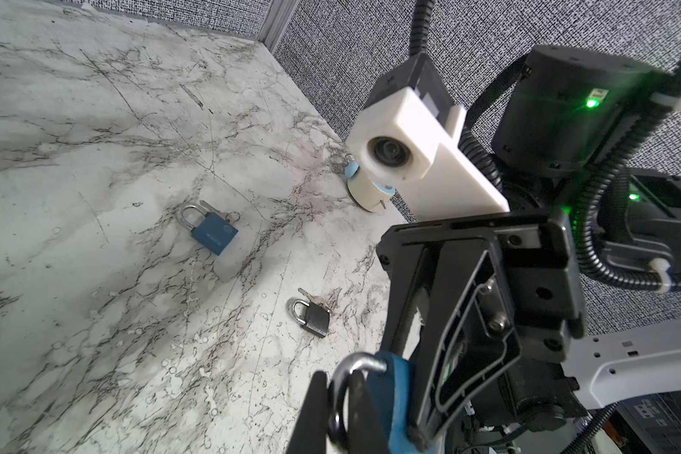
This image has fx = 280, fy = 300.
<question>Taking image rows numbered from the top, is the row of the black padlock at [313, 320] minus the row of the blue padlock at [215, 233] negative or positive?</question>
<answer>positive</answer>
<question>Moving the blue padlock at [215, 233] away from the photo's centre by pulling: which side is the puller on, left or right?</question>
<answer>left</answer>
